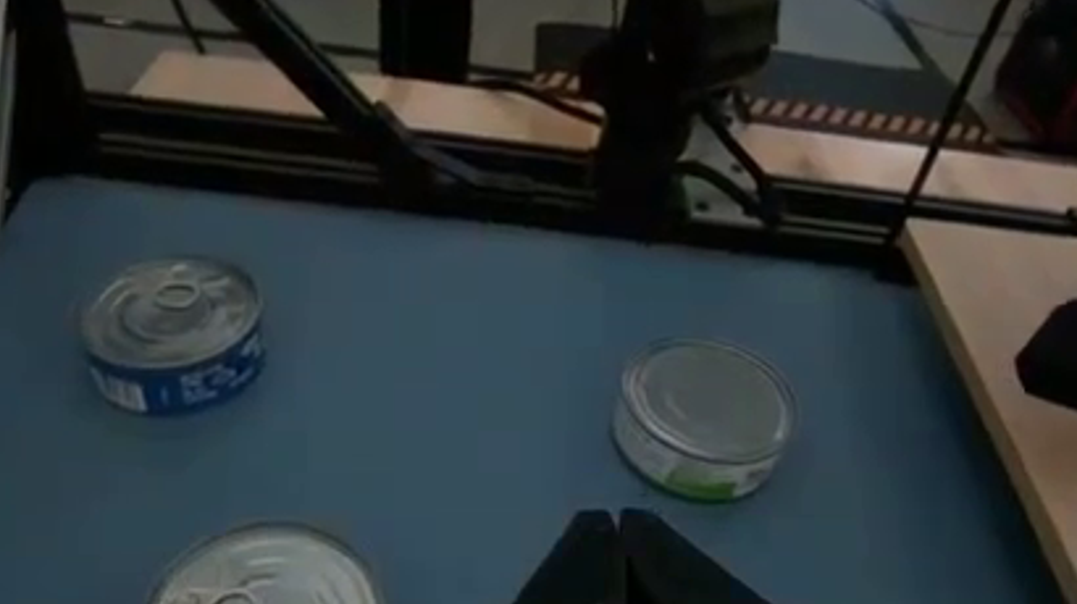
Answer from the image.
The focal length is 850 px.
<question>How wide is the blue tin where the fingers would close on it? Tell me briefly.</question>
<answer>Best guess: 7.7 cm.</answer>
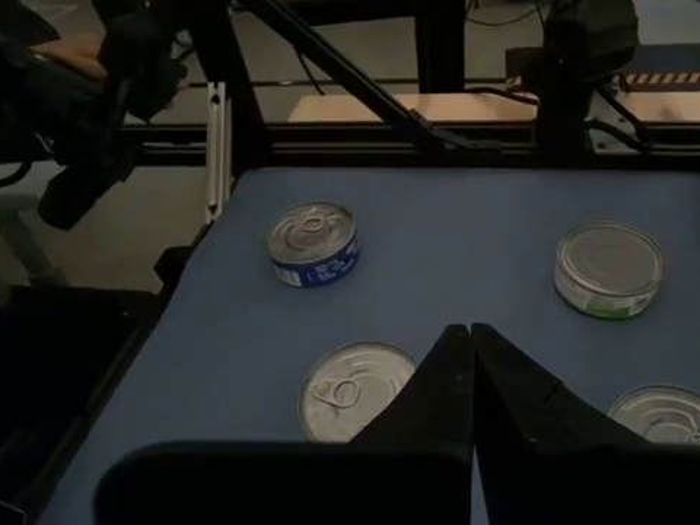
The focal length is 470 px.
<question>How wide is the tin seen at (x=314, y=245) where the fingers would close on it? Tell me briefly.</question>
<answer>Best guess: 7.8 cm.</answer>
